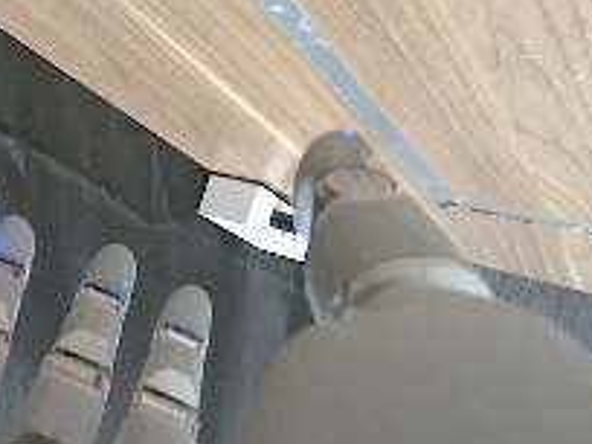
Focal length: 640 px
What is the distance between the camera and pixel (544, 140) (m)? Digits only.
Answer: 0.392
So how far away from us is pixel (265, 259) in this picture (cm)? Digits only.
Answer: 85.7
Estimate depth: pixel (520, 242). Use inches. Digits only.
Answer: 24.3
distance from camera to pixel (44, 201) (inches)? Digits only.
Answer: 20.9
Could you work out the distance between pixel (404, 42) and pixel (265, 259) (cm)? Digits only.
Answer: 55.0
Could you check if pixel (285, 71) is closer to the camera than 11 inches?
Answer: No.
